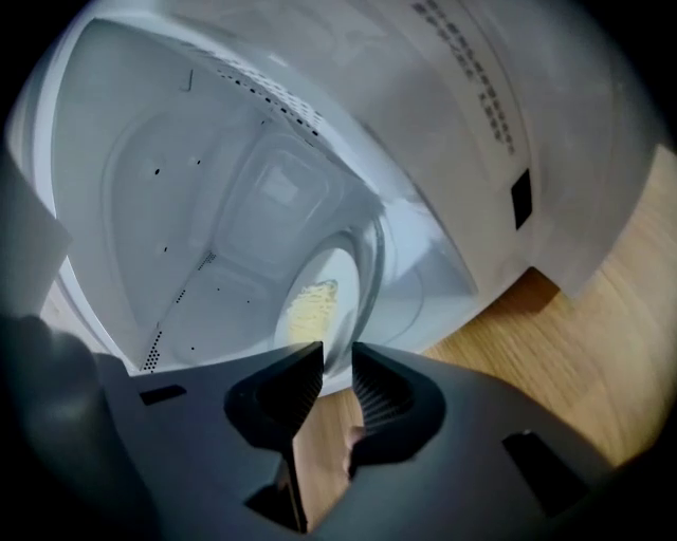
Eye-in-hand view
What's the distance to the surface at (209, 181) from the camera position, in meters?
0.178
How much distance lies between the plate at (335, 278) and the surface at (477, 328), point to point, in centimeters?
12.8
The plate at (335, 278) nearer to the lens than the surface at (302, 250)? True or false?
True.
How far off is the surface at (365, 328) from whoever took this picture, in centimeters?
12.3
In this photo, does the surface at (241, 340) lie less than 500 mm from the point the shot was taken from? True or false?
True.
